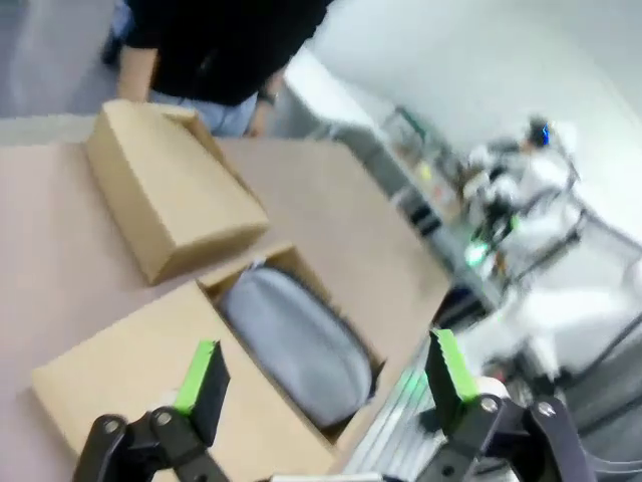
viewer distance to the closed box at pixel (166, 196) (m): 0.39
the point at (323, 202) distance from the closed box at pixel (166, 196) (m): 0.48
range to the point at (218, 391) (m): 0.12
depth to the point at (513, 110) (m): 2.78
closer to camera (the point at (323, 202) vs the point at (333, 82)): point at (323, 202)
